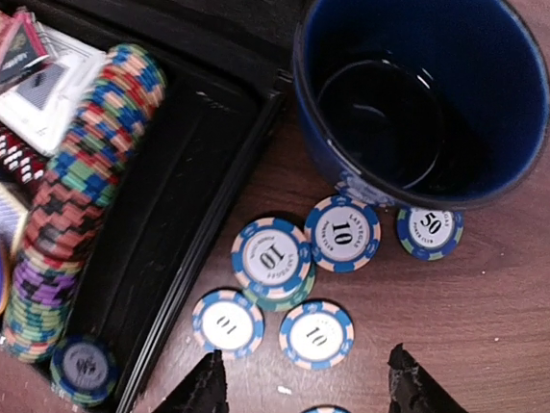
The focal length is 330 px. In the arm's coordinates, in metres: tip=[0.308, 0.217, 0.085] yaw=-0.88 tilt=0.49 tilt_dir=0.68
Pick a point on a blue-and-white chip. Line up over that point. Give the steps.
Blue-and-white chip: at (430, 234)
Spot straight below the gripper: (306, 309)
Offset right in the picture: about 0.068 m
Offset up in the picture: about 0.037 m
Picture right, in the arm's axes = (cos(yaw), sin(yaw)) = (cos(-0.88), sin(-0.88)) = (0.637, -0.771)
Picture up, in the arm's axes = (-sin(yaw), cos(yaw)) = (0.771, 0.637)
Move = offset right * picture right + offset up * picture up = 0.068 * (0.637, -0.771) + 0.037 * (0.771, 0.637) = (0.072, -0.029) m
Target = tip + move = (0.308, 0.217) + (0.072, -0.029) = (0.380, 0.188) m
Distance to move = sqrt(0.072^2 + (-0.029)^2) = 0.078 m
Lined up already (within 0.02 m)? 0.078 >= 0.02, so no
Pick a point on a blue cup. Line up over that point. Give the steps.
Blue cup: at (445, 28)
Spot straight below the gripper: (306, 309)
Offset right in the picture: about 0.063 m
Offset up in the picture: about 0.126 m
Picture right, in the arm's axes = (cos(yaw), sin(yaw)) = (cos(-0.88), sin(-0.88)) = (0.637, -0.771)
Picture up, in the arm's axes = (-sin(yaw), cos(yaw)) = (0.771, 0.637)
Move = offset right * picture right + offset up * picture up = 0.063 * (0.637, -0.771) + 0.126 * (0.771, 0.637) = (0.137, 0.032) m
Target = tip + move = (0.308, 0.217) + (0.137, 0.032) = (0.445, 0.249) m
Distance to move = sqrt(0.137^2 + 0.032^2) = 0.141 m
Lined up already (within 0.02 m)? 0.141 >= 0.02, so no
